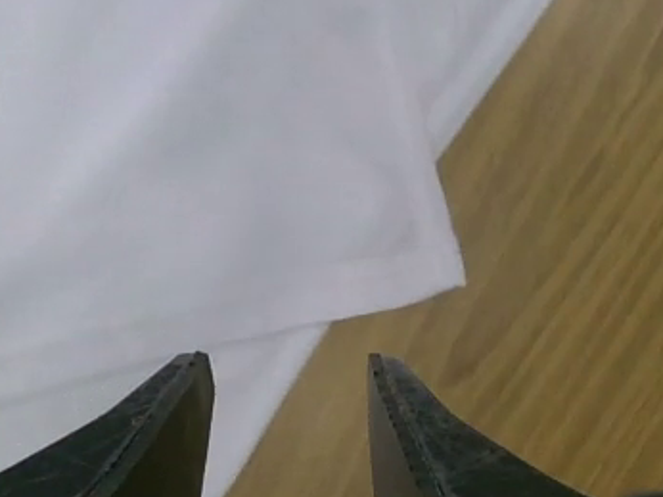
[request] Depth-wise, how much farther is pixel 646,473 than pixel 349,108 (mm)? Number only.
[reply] 43
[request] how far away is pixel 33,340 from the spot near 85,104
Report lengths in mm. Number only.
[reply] 74
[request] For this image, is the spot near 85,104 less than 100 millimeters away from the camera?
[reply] no
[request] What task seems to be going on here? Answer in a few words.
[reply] Probably folding fabric
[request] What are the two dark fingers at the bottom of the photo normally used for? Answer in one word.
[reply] Gripping
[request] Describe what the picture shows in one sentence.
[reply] A piece of white fabric with a hemmed corner lies on a brown wood-grain surface, with two dark gripper fingers at the bottom edge.
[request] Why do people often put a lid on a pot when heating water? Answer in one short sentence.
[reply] A lid keeps heat in, so the water boils sooner.
